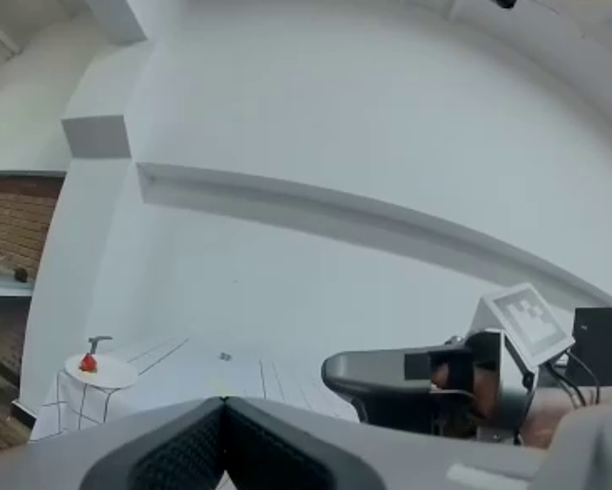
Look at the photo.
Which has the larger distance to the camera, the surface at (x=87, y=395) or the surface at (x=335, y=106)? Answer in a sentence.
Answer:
Of the pair the surface at (x=87, y=395) and the surface at (x=335, y=106), the one farther out is the surface at (x=335, y=106).
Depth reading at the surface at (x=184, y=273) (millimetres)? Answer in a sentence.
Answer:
Seen from the camera, the surface at (x=184, y=273) lies at a depth of 1019 millimeters.
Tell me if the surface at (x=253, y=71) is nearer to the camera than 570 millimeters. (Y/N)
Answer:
N.
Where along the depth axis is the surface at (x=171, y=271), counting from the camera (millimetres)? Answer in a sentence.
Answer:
The depth of the surface at (x=171, y=271) is 1013 millimeters.
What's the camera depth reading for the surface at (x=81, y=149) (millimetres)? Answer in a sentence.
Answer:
In this image, the depth of the surface at (x=81, y=149) is roughly 878 millimeters.
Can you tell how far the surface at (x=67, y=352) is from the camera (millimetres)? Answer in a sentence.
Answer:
The distance between the lens and the surface at (x=67, y=352) is 697 millimeters.
